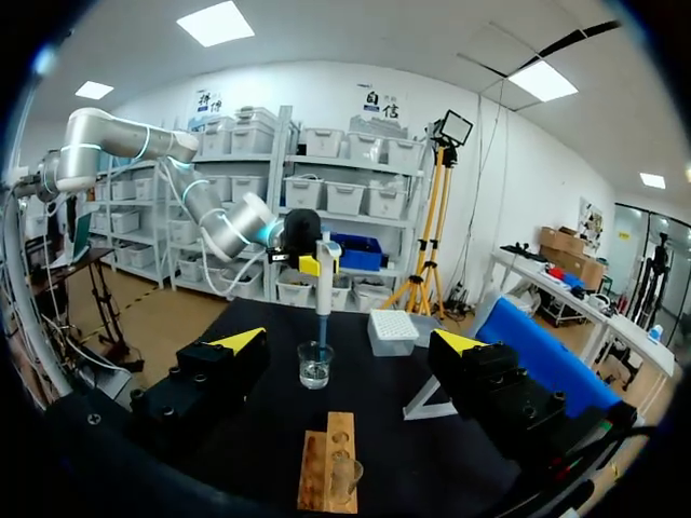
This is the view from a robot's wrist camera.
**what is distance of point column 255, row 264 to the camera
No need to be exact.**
2.1 meters

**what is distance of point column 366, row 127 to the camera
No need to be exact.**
2.0 meters

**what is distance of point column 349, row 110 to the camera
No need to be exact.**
2.0 meters

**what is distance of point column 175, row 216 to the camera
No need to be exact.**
2.0 meters

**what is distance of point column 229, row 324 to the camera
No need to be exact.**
0.5 meters

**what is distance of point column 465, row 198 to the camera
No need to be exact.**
2.3 meters

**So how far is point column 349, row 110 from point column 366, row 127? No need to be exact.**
0.3 meters

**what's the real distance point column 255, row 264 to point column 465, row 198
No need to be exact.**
2.3 meters

